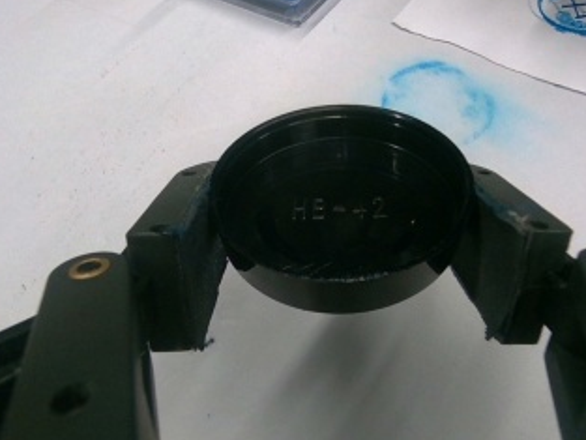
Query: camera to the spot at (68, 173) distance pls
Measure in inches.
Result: approx. 7.3 inches
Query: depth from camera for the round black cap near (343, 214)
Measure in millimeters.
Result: approx. 90 millimeters
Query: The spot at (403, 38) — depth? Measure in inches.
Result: approx. 7.4 inches
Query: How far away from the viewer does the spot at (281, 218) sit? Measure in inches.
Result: approx. 3.6 inches
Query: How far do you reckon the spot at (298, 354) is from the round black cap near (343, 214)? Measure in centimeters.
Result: approx. 6.0 centimeters
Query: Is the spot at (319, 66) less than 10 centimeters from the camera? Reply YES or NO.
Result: NO
